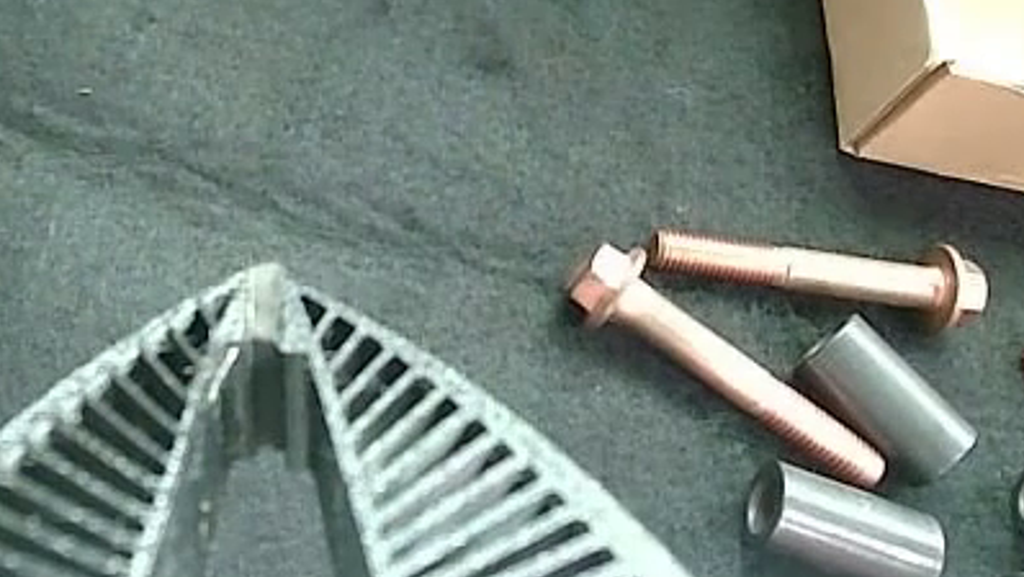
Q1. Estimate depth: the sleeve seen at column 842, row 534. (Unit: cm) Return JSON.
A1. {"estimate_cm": 21.8}

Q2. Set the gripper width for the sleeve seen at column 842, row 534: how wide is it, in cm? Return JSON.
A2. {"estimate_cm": 1.7}

